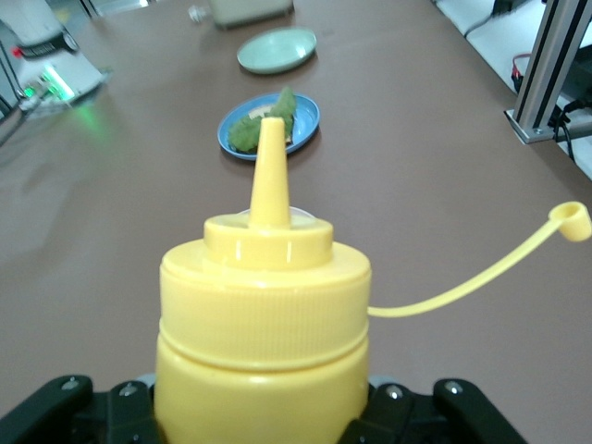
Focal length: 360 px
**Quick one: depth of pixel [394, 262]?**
46.1cm.

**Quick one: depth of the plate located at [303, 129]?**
66.5cm.

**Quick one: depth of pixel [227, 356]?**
7.5cm.

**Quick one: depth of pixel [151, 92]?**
91.2cm.

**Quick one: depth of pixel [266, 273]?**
7.8cm.

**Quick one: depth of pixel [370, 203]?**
53.2cm.

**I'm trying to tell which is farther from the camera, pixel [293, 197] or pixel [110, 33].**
Pixel [110, 33].

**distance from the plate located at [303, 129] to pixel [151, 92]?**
48.6cm.

